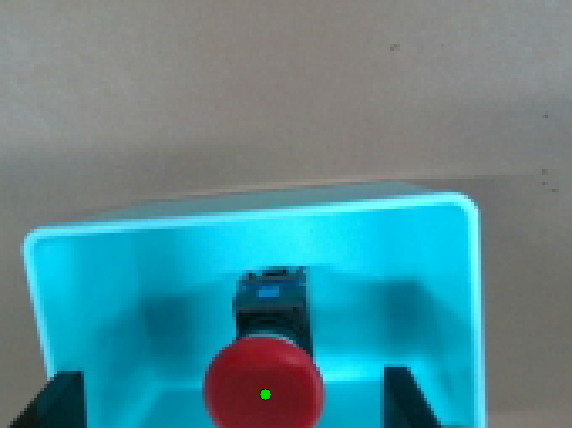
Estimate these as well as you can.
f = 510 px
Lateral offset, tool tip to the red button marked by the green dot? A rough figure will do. 1 cm right.
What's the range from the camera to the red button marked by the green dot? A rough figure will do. 15 cm.
